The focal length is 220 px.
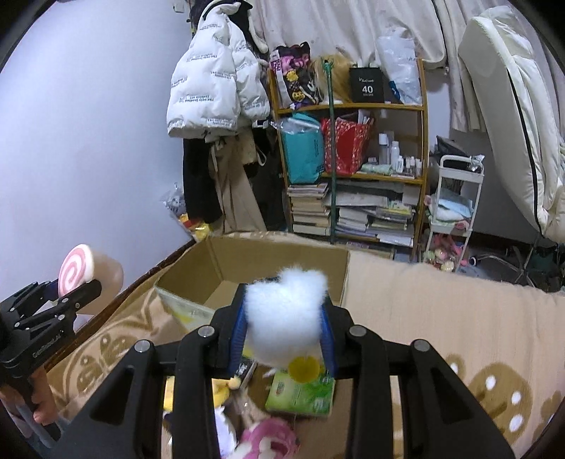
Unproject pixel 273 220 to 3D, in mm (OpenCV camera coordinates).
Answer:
(-46, -77, 1252)

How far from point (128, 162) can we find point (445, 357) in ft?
4.494

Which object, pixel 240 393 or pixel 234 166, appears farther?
pixel 234 166

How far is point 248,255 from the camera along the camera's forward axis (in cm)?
35.9

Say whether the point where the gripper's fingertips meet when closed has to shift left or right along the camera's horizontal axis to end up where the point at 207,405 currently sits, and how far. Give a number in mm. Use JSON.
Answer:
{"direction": "left", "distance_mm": 21}

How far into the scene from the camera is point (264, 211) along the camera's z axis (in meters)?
1.209

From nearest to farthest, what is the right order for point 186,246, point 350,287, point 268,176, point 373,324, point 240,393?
point 240,393, point 373,324, point 350,287, point 268,176, point 186,246

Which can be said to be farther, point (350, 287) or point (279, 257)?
point (350, 287)

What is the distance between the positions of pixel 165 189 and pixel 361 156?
1.062 metres

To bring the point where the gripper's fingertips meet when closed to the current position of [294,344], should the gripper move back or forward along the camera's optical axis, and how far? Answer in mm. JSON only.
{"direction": "back", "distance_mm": 40}

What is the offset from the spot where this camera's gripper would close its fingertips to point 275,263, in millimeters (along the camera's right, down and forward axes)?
(-11, 11, 218)

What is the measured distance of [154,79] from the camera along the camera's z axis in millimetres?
870

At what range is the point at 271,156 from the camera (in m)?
1.163

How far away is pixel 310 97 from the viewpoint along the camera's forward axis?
0.864 meters

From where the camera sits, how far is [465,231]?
632mm

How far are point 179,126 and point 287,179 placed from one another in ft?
1.928

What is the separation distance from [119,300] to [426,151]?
168.0 cm

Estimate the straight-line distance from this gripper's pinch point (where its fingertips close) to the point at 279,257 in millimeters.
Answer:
208

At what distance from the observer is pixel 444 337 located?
236 millimetres

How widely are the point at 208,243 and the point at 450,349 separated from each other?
43.8 centimetres

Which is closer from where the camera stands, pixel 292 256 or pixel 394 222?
pixel 292 256

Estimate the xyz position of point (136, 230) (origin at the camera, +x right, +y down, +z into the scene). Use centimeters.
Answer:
(-80.0, -2.0, 100.9)

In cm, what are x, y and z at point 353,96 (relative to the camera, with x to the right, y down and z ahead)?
(31.1, -59.7, 77.1)

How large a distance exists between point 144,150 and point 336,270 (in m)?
1.171

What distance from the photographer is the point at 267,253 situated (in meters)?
0.341

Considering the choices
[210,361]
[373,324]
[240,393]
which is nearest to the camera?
[210,361]

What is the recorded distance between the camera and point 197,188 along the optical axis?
3.298 feet
